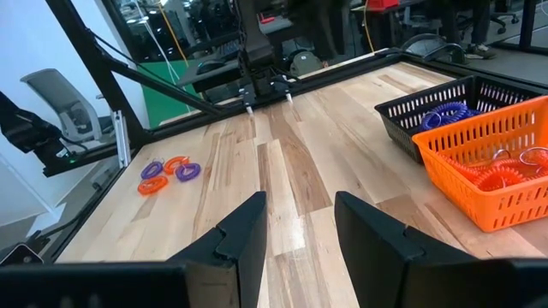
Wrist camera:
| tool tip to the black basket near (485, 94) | 399 mm |
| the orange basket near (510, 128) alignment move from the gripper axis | Right: 245 mm and down: 24 mm |
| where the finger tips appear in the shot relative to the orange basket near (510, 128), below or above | Below |
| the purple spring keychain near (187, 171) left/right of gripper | Left |
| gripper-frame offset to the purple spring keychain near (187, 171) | Left: 181 mm, down: 153 mm and forward: 375 mm |
